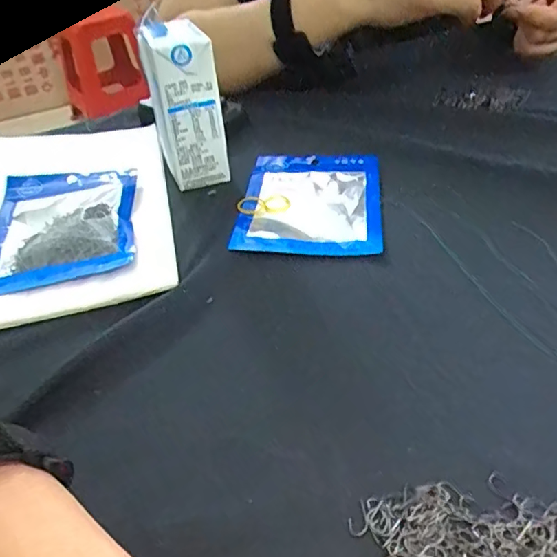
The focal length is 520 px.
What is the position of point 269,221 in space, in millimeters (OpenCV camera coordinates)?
(-6, -40, 363)

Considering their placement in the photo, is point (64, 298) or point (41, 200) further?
point (41, 200)

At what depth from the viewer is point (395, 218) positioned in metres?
0.35

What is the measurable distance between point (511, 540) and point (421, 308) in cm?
14.8

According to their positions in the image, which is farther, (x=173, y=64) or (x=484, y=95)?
(x=484, y=95)

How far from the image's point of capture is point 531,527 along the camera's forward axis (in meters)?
0.19

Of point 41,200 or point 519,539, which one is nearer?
point 519,539

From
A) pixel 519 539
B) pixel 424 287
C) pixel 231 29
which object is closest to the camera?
pixel 519 539

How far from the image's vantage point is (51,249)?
1.088 ft

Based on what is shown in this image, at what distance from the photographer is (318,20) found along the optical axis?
0.47 m

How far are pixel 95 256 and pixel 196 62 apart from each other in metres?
0.14

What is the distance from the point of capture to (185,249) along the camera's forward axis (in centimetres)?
33.7

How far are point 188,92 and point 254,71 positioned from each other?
0.633 feet

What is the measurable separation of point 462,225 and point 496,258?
37 mm

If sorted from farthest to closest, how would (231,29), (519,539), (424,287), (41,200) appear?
(231,29) > (41,200) > (424,287) > (519,539)

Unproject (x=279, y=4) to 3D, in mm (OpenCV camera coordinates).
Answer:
(1, -249, 474)

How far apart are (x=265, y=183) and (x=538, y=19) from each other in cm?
31.1

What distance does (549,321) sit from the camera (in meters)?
0.28

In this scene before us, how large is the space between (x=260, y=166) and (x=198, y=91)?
8.7 cm

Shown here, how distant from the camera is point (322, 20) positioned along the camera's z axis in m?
0.47

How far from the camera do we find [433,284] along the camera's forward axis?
0.31 meters

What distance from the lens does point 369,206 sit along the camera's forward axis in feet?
1.20

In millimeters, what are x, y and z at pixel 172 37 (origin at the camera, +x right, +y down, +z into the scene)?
(-70, -161, 348)
